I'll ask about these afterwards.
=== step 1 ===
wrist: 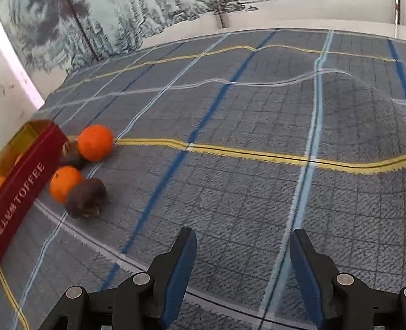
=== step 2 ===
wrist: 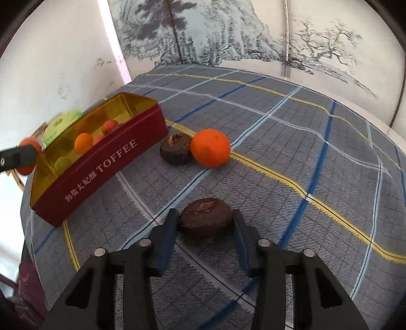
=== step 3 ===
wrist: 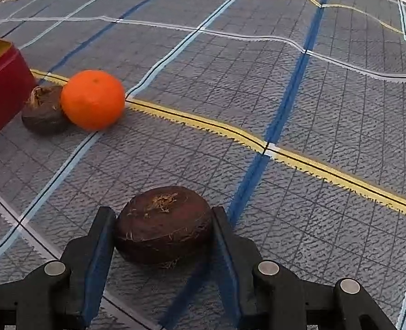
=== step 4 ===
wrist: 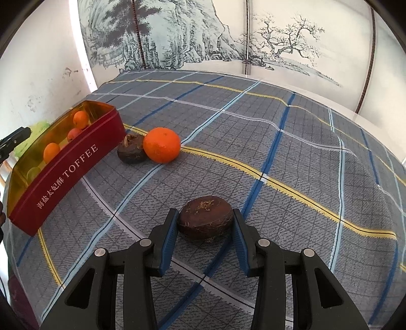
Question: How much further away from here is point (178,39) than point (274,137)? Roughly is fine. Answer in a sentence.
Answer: Point (178,39) sits deeper in the scene than point (274,137), by 11 inches.

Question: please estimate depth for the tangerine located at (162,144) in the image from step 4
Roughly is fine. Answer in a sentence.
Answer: As far as I can tell, the tangerine located at (162,144) in the image from step 4 is 6 inches from the camera.

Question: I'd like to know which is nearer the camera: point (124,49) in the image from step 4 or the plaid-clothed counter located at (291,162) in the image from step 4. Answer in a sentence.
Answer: Comparing how far point (124,49) in the image from step 4 and the plaid-clothed counter located at (291,162) in the image from step 4 are from the camera, the nearer is the plaid-clothed counter located at (291,162) in the image from step 4.

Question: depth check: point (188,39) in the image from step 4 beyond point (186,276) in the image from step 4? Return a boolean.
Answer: true

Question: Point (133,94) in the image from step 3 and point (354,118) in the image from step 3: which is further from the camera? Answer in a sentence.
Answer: Measured from the camera, the farther of point (133,94) in the image from step 3 and point (354,118) in the image from step 3 is point (133,94) in the image from step 3.

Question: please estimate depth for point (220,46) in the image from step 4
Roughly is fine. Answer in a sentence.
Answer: The depth of point (220,46) in the image from step 4 is 18 inches.

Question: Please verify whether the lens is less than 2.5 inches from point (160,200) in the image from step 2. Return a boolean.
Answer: false

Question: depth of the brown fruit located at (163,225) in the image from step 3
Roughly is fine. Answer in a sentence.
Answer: The depth of the brown fruit located at (163,225) in the image from step 3 is 4 inches.

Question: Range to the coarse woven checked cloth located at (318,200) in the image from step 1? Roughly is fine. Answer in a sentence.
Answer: The z-distance from the camera to the coarse woven checked cloth located at (318,200) in the image from step 1 is 5 inches.

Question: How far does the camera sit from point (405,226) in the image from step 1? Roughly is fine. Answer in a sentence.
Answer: Point (405,226) in the image from step 1 has a depth from the camera of 4 inches.

